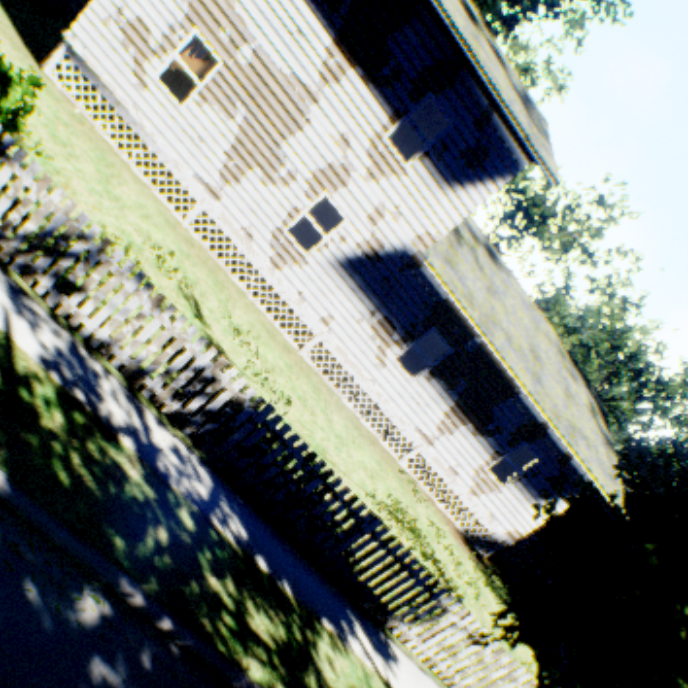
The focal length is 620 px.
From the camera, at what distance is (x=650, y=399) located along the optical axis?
2365 inches

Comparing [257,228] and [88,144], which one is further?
[257,228]

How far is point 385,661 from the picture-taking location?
29.5ft

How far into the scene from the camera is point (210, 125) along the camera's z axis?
1731 centimetres

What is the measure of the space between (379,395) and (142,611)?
47.8ft

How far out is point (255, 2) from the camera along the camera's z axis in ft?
54.8

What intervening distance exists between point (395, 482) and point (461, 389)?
372 cm

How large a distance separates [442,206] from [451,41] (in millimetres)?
3802

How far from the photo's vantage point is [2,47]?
49.8ft

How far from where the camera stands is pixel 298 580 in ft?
27.8

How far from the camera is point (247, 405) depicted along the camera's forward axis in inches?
345

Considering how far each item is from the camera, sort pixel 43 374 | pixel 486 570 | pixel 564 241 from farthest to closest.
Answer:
pixel 564 241 > pixel 486 570 > pixel 43 374

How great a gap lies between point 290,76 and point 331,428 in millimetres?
9018

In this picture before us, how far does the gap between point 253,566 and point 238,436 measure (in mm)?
1979

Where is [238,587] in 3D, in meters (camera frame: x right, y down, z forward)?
(-1.27, 2.93, 6.99)

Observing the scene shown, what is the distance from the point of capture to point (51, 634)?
4436 mm

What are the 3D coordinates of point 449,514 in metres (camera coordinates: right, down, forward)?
(3.61, 5.97, 21.32)

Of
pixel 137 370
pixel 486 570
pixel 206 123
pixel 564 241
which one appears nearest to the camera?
pixel 137 370

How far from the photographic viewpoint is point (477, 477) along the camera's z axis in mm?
20877

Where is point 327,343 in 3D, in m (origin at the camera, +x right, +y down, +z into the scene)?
(-0.58, 0.09, 19.29)

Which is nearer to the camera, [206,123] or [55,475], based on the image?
[55,475]

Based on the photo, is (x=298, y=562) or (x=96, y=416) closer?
(x=96, y=416)

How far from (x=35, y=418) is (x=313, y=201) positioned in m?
13.0
